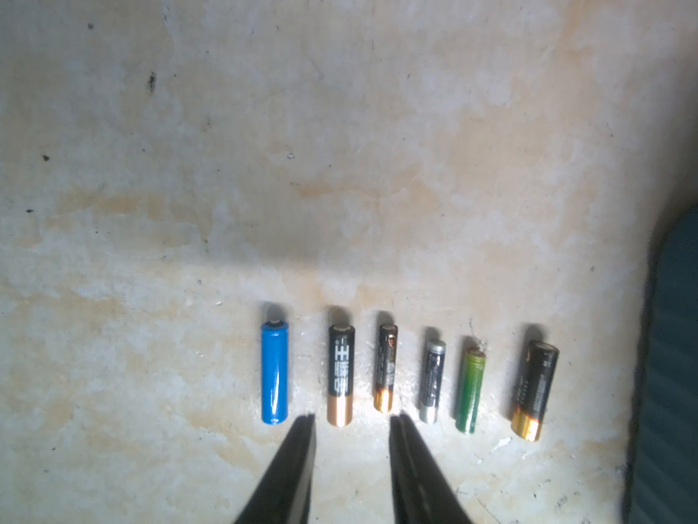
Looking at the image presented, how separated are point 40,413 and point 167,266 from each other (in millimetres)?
108

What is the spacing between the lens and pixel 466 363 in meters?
0.154

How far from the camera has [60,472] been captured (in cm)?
17.2

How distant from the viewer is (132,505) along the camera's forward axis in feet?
0.571

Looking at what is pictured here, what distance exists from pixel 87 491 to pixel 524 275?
0.890 ft

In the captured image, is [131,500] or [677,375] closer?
[677,375]

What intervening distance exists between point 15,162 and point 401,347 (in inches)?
8.33

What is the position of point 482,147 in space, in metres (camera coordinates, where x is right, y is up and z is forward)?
(0.067, 0.054, 0.145)

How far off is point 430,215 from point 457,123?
44 millimetres

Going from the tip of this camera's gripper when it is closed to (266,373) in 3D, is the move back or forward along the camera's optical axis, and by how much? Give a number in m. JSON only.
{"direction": "forward", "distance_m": 0.055}

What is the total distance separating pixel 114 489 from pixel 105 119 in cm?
18.9

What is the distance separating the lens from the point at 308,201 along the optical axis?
0.150 m

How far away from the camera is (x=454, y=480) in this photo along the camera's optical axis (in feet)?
0.216

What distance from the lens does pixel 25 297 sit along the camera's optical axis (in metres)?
0.158

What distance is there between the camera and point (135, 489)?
0.173m

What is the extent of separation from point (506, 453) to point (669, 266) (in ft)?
0.419

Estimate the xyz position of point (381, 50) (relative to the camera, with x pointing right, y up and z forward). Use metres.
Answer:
(0.016, 0.095, 0.140)

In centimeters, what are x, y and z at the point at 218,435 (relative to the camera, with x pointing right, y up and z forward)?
(-7.3, -9.1, 16.8)

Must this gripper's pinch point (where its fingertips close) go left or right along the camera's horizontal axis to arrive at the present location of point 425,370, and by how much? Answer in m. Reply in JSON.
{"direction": "right", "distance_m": 0.037}

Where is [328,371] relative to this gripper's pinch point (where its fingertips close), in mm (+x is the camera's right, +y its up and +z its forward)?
(-14, -2, 57)

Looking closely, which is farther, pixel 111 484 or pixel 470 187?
pixel 111 484

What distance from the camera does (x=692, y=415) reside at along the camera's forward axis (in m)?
0.130

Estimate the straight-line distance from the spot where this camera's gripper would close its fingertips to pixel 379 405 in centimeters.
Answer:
6.6

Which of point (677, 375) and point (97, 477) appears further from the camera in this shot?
point (97, 477)

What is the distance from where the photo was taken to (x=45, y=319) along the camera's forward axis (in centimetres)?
15.9
